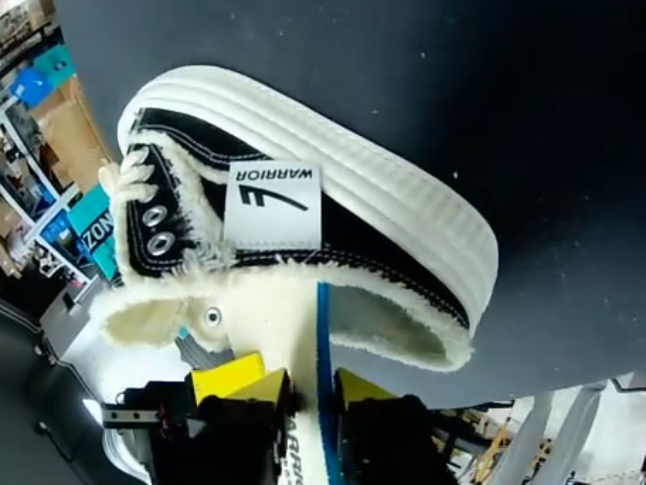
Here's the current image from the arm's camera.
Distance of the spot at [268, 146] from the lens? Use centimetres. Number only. 11.3
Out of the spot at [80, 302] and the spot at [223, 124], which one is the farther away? spot at [80, 302]
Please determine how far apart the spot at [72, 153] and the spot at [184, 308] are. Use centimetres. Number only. 82.5
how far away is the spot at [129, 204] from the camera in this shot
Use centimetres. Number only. 11.5
